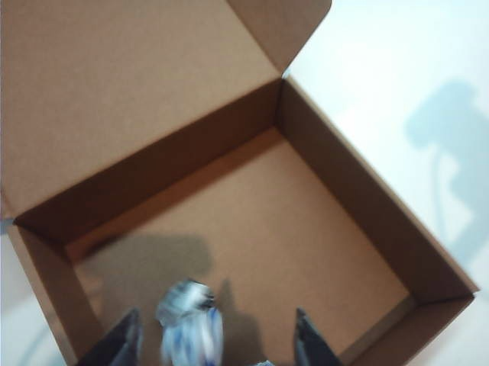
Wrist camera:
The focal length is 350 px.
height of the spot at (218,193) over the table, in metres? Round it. It's 0.00 m up.
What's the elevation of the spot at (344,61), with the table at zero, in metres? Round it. It's 0.00 m up.
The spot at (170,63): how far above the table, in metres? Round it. Its height is 0.06 m.
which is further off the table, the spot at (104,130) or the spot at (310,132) It's the spot at (104,130).
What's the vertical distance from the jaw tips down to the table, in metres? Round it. I'd estimate 0.16 m.
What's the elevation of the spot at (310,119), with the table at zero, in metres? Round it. Its height is 0.05 m.
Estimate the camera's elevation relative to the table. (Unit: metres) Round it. It's 0.26 m up.
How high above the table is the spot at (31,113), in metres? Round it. It's 0.06 m up.
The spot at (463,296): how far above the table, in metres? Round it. It's 0.05 m up.
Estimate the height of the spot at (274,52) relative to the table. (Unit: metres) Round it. It's 0.06 m up.
